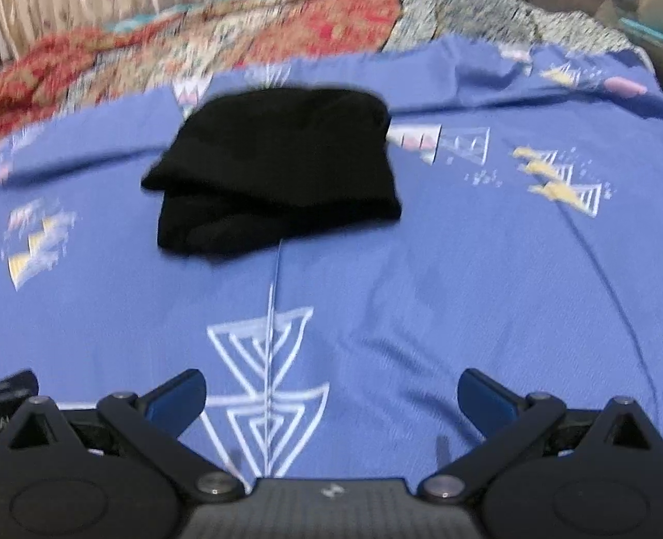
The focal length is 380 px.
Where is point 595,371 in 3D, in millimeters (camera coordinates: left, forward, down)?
(-155, 182, 59)

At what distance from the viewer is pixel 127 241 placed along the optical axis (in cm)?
34.7

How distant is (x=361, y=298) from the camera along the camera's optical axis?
24.7cm

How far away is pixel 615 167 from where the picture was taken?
332 mm

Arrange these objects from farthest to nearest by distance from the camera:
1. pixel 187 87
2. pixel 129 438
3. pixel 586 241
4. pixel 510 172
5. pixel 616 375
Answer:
1. pixel 187 87
2. pixel 510 172
3. pixel 586 241
4. pixel 616 375
5. pixel 129 438

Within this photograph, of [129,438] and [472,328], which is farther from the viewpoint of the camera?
[472,328]

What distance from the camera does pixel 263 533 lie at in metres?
0.044

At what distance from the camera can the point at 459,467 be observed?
2.33 inches

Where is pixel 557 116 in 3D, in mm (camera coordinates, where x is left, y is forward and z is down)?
(-318, 444, -217)

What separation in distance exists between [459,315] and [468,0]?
80.9 centimetres

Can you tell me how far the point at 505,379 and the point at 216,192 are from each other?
24.4cm

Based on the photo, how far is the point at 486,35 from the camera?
22.09 inches

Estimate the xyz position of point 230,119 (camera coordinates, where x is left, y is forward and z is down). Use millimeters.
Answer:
(100, 353, -148)

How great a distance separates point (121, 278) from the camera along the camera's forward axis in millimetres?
307

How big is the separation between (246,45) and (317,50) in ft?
0.415

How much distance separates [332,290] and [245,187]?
0.108 meters

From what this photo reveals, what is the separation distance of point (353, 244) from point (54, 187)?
1.705ft

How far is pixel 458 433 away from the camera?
175 millimetres

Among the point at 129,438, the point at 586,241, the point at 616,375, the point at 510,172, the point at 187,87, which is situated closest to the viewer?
the point at 129,438

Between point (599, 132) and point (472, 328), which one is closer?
point (472, 328)

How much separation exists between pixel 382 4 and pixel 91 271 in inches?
29.98

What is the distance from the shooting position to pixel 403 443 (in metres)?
0.175

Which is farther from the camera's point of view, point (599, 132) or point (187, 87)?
point (187, 87)
